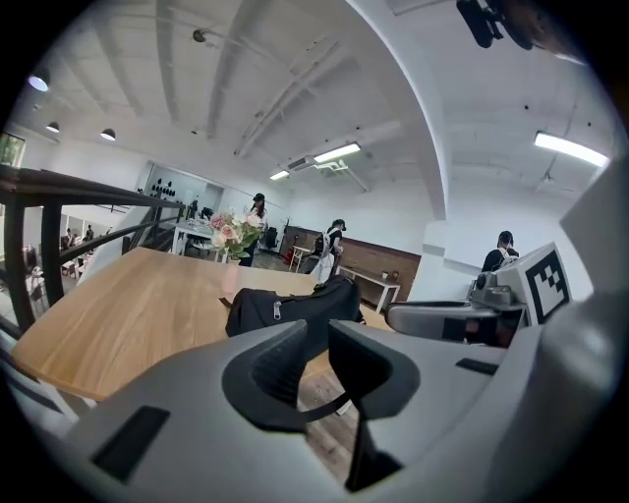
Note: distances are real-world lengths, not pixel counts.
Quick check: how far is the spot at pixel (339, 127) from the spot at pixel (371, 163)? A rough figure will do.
approximately 4ft
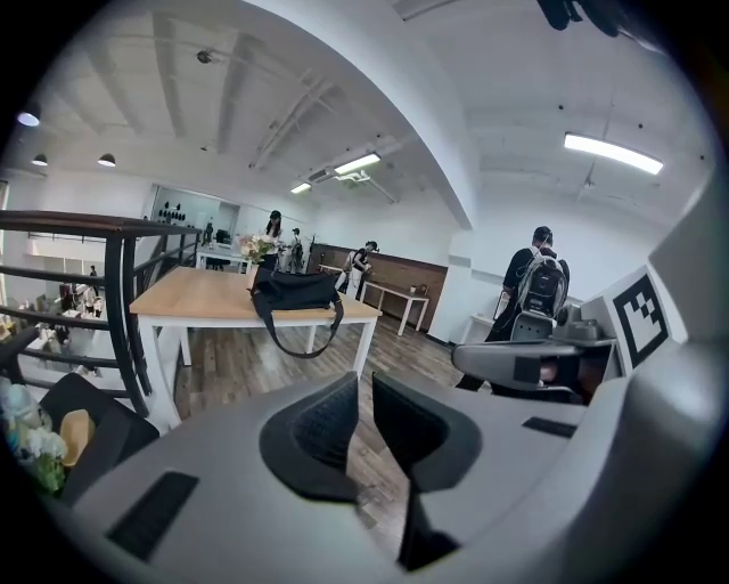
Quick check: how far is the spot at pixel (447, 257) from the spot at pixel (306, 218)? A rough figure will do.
approximately 17ft
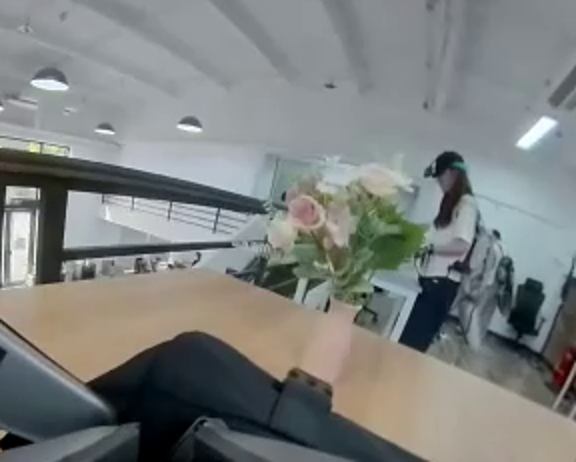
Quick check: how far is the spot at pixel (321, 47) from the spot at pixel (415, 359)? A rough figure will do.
approximately 17ft
